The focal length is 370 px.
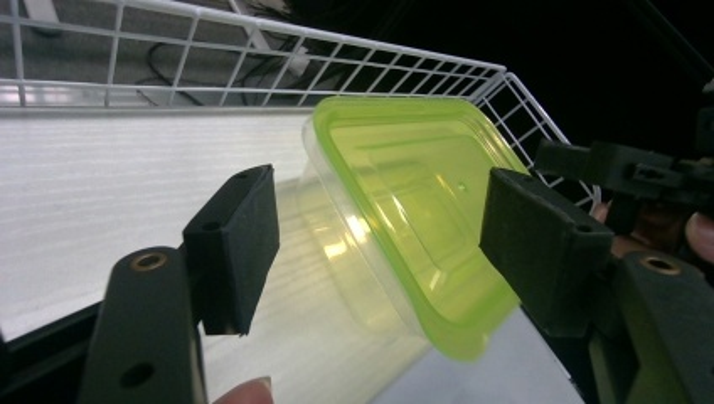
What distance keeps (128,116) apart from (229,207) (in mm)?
365

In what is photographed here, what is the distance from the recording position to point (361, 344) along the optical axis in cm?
37.9

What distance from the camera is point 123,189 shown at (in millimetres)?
331

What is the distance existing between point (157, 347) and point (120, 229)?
1.023 ft

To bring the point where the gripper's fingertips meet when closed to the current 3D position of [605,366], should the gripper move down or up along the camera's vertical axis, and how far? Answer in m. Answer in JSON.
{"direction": "down", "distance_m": 0.029}

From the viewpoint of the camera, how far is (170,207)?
0.347 m

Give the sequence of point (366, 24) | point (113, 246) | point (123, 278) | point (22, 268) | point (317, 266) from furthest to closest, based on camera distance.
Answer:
point (366, 24)
point (317, 266)
point (113, 246)
point (22, 268)
point (123, 278)

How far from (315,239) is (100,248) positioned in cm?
20.2

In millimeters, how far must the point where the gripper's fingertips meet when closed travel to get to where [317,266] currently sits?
298

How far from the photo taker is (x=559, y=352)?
583 millimetres

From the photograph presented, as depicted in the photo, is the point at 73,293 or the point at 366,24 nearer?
the point at 73,293

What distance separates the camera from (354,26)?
1.551m

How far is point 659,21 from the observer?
89.9 cm

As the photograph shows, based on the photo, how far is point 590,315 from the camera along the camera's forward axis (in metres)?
0.077

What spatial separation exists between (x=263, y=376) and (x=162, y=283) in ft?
0.919

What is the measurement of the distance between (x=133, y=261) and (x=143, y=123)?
36.7 centimetres

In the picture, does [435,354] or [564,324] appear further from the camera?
[435,354]

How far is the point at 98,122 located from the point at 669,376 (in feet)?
1.425

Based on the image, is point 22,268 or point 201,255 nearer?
point 201,255

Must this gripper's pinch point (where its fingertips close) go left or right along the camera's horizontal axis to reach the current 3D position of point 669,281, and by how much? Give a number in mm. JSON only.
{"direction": "right", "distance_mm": 44}

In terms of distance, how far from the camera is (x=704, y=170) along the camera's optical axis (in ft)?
0.647

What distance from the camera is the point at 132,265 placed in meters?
0.071

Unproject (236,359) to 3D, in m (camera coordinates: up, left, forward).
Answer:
(-0.131, 0.100, 0.303)

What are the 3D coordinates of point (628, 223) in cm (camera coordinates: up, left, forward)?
(-1.3, -17.5, 23.4)

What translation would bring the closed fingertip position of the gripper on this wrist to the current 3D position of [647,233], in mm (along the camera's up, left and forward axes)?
(-18, -177, 121)

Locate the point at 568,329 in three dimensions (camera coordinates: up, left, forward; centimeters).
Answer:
(-2.9, -4.8, 8.2)

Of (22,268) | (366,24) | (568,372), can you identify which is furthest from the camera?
(366,24)
